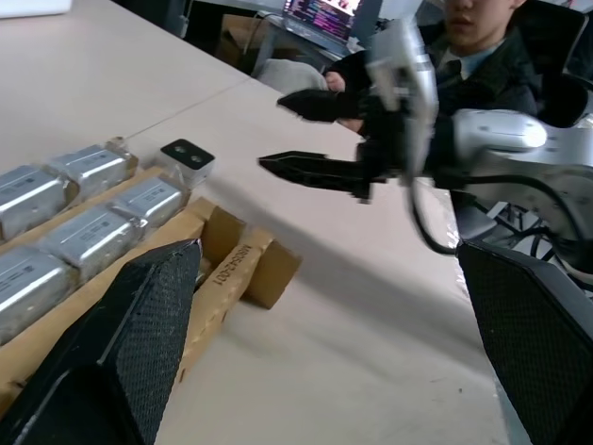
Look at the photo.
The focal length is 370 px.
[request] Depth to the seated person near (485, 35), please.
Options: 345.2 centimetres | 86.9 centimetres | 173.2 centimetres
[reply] 86.9 centimetres
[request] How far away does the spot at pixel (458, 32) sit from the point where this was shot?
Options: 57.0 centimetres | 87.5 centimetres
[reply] 87.5 centimetres
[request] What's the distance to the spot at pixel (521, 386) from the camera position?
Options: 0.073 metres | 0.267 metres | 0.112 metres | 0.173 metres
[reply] 0.073 metres
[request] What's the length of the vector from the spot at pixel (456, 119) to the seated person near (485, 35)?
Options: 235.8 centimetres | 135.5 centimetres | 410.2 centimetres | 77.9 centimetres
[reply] 77.9 centimetres
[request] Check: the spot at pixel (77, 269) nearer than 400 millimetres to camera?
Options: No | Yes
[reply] Yes
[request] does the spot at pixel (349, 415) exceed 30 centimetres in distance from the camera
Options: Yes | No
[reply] No
